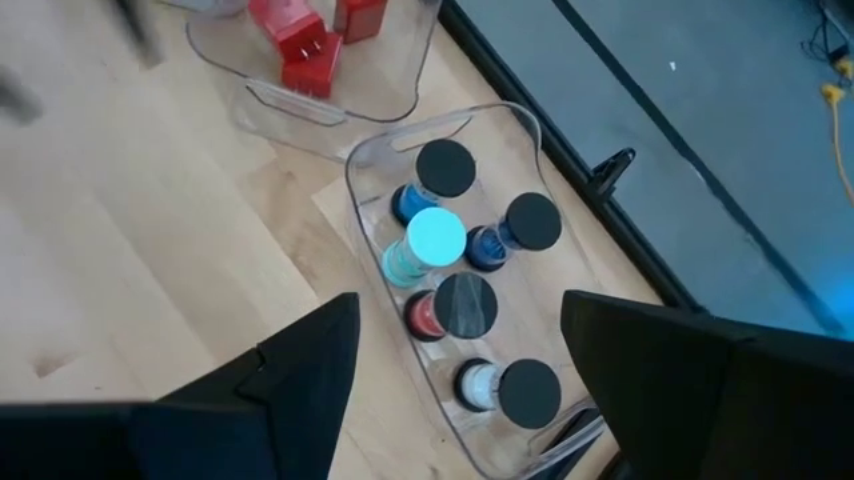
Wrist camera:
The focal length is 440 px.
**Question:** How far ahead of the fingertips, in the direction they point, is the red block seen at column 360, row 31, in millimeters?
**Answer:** It's 384 millimeters.

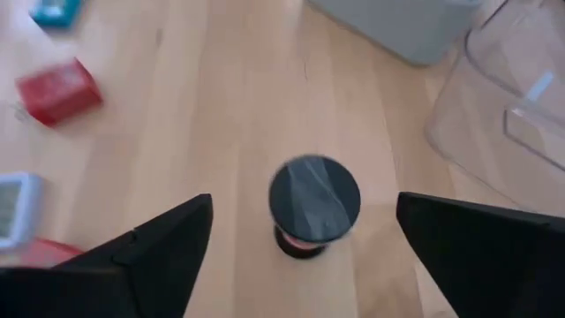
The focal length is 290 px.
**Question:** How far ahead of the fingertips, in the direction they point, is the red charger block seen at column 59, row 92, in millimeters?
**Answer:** It's 173 millimeters.

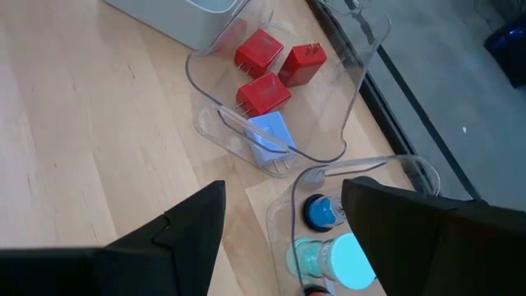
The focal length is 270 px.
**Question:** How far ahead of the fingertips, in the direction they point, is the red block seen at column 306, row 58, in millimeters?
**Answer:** It's 270 millimeters.

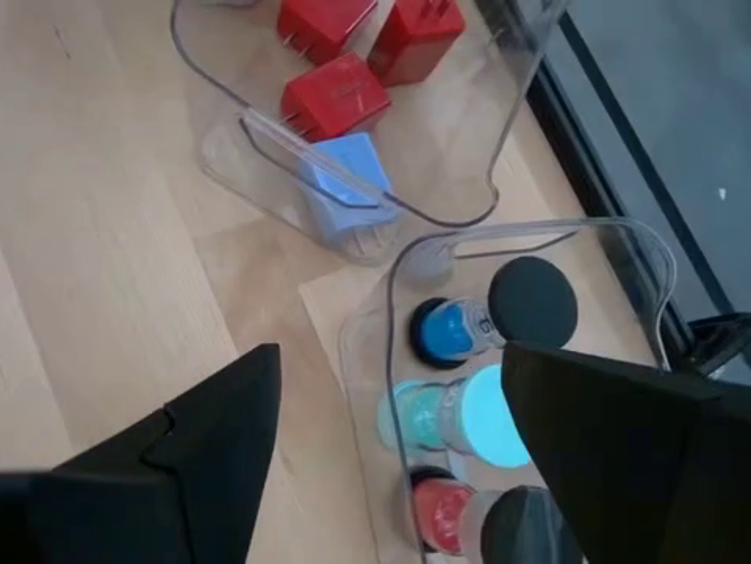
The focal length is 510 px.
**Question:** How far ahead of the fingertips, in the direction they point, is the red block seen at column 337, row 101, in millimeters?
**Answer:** It's 241 millimeters.

